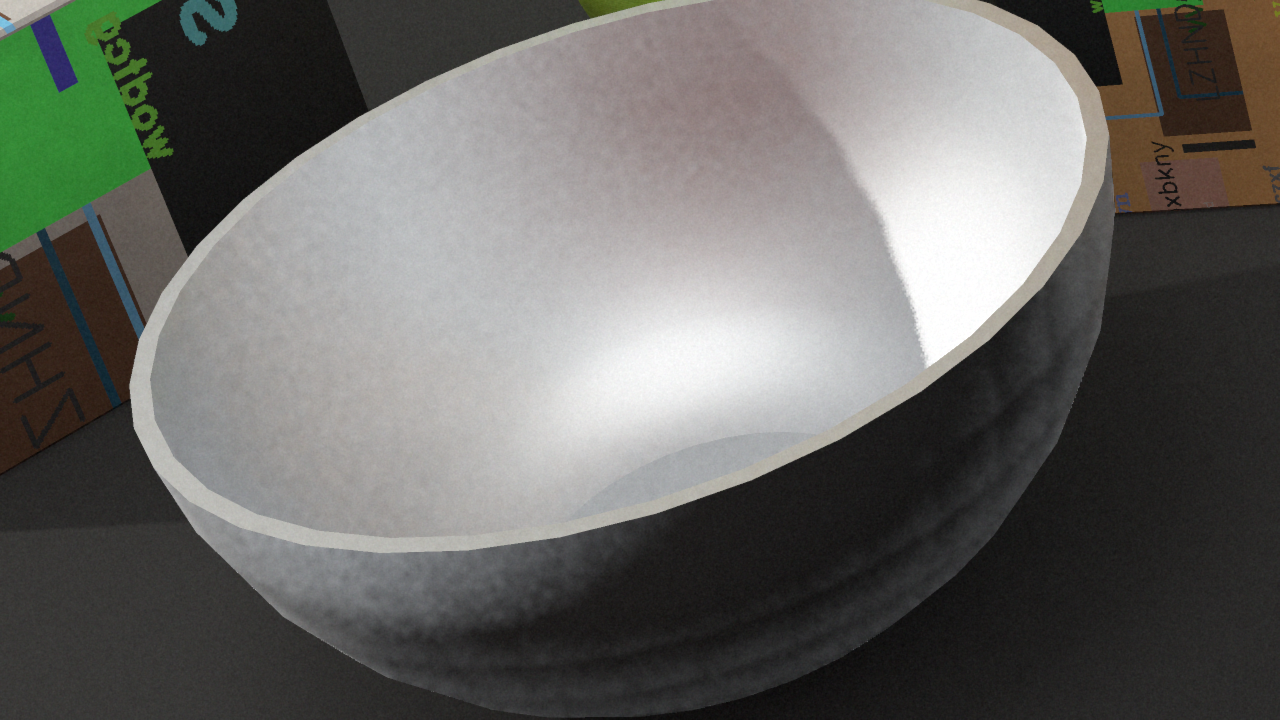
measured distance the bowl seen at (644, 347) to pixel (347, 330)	46 millimeters
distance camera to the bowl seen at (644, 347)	561 millimeters
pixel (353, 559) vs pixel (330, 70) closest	pixel (353, 559)
